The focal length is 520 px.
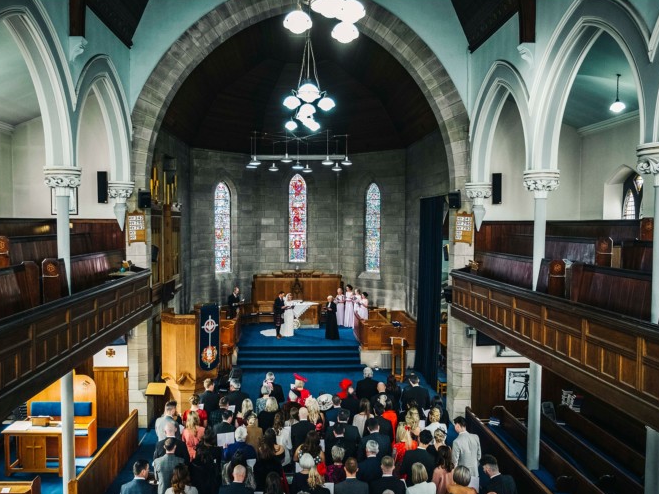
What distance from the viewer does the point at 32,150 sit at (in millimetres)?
13833

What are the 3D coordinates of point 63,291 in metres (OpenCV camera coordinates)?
(-4.07, 0.68, 7.78)

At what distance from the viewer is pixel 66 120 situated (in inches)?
336

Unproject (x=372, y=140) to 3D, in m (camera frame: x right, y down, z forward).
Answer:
(1.55, -3.87, 18.91)

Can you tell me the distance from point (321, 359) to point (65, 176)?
29.5 feet

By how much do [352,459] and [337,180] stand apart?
15651mm

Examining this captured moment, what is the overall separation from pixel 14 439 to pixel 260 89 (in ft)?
40.9

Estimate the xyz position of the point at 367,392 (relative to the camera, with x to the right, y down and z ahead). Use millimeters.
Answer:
(682, 2629, 9375)

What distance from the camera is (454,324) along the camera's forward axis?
39.6 ft

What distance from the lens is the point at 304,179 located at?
20532 millimetres

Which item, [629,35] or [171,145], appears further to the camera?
[171,145]

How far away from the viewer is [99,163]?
1236cm

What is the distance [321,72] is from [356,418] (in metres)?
12.7

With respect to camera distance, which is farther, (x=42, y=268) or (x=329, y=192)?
(x=329, y=192)

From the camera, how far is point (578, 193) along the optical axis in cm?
1412

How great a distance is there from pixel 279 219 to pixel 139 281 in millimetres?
10202

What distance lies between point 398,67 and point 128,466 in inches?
469

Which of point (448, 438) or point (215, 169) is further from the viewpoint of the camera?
point (215, 169)

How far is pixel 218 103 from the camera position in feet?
55.9

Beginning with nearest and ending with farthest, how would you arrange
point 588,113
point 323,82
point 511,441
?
point 511,441 < point 588,113 < point 323,82

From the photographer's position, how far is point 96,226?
39.7 feet

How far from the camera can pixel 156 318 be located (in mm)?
12668

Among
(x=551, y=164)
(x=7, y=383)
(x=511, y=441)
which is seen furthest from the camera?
(x=511, y=441)
